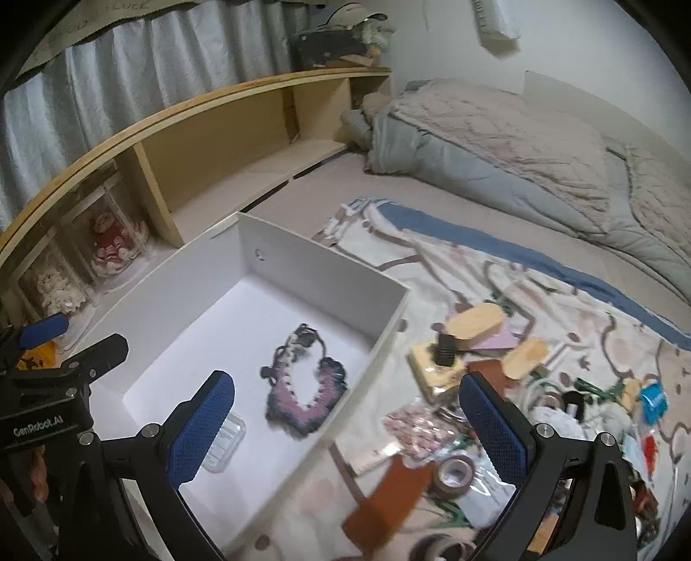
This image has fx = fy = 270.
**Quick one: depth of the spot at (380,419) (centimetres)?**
The depth is 26.8 cm.

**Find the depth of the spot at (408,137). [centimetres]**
Its depth is about 60.0 cm.

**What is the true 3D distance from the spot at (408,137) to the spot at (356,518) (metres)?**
About 0.764 m.

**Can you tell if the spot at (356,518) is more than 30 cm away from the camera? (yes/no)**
no

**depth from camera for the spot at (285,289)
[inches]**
Around 15.1 in.

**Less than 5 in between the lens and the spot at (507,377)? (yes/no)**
no

